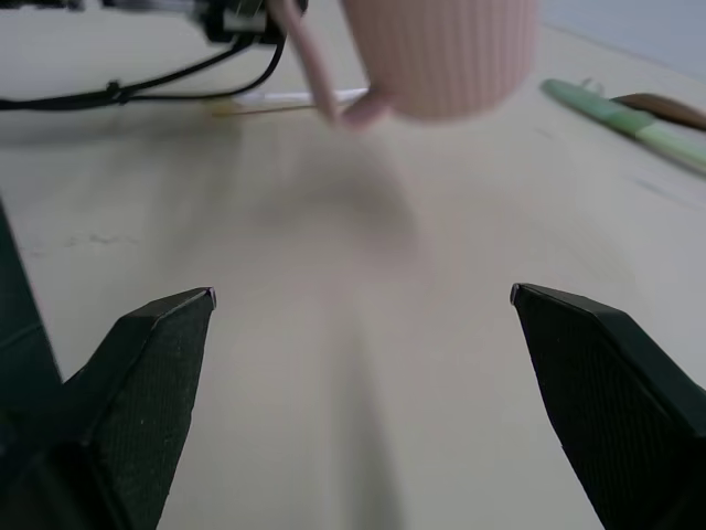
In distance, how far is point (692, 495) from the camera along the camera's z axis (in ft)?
0.177

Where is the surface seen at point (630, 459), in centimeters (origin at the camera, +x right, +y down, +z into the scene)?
(4.2, 2.9, 6.3)

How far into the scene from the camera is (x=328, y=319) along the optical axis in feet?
0.650

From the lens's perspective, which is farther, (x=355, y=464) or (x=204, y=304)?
(x=355, y=464)

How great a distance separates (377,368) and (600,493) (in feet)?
0.385

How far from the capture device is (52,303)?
0.632ft

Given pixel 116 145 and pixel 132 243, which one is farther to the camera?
pixel 116 145

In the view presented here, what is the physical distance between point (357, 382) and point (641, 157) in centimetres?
32.9

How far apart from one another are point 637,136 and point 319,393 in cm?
38.1

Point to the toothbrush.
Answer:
(292, 98)

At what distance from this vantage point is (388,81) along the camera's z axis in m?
0.196

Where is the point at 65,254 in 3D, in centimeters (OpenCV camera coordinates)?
(-13.9, -0.5, 21.5)

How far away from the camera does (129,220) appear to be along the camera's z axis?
238mm

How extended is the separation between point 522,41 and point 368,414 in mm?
170

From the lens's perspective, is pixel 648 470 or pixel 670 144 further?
pixel 670 144

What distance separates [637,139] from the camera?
380 mm

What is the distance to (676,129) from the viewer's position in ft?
1.266

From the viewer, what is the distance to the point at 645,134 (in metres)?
0.379
